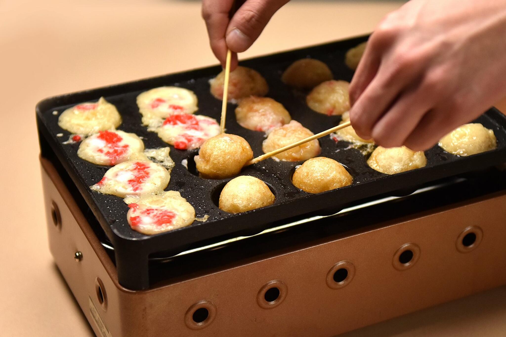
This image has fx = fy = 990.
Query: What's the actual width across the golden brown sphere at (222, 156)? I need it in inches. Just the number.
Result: 1.5
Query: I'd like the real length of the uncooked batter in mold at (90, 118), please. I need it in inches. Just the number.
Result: 1.8
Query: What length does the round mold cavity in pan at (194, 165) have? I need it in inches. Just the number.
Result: 1.6
